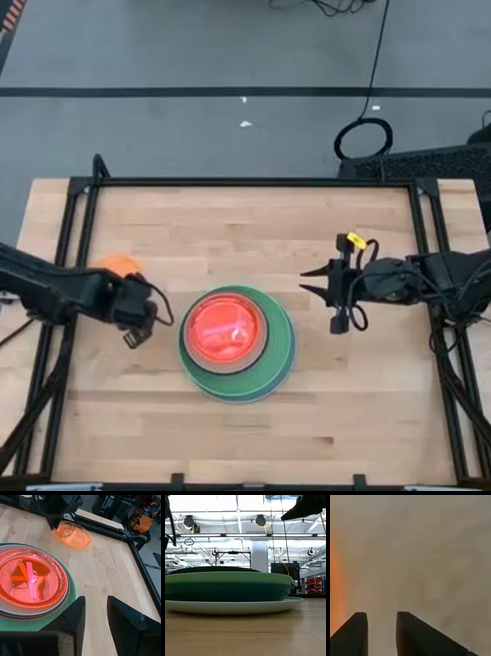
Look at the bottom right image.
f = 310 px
d_depth(the spot at pixel column 391, row 502, the spot at pixel column 341, row 648) - 3.1 in
depth to the spot at pixel column 411, row 563 - 6.1 in
the spot at pixel column 477, row 650 depth from viewpoint - 6.4 in
the spot at pixel column 406, row 560 range from camera - 6.1 in
estimated depth of the spot at pixel column 443, row 514 - 6.0 in
